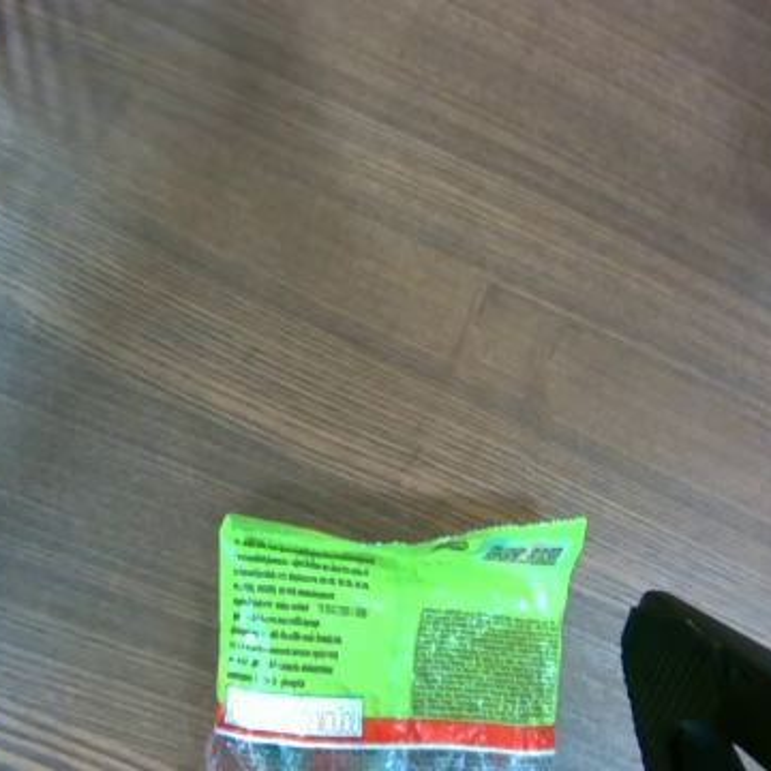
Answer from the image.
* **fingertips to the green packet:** 6.3 inches
